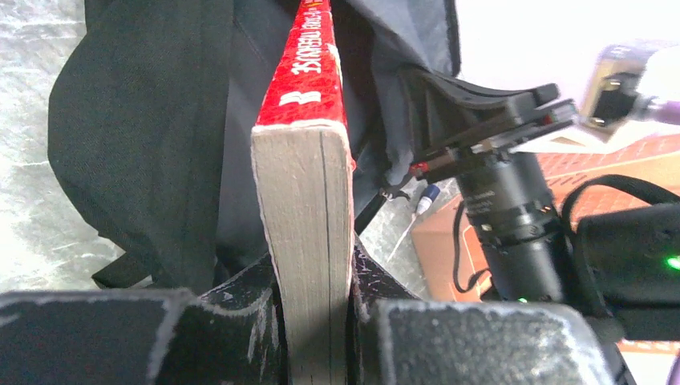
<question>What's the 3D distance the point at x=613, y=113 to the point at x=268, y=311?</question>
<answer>About 18.5 centimetres, straight-line.</answer>
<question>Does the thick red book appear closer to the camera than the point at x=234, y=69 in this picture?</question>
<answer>yes</answer>
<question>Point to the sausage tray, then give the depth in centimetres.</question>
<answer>No sausage tray in view, so I can't say.</answer>
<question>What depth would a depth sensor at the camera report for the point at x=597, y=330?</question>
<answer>It's 19.6 centimetres away.</answer>
